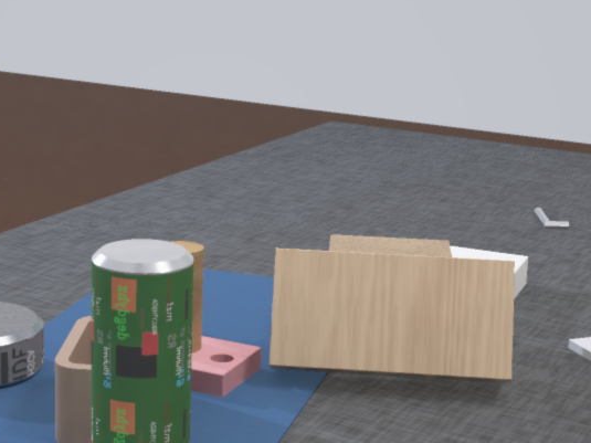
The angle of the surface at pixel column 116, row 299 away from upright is 0°.
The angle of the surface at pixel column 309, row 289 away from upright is 24°.
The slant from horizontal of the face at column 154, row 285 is 90°.
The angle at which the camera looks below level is 15°.
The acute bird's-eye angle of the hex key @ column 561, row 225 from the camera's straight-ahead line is 1°.
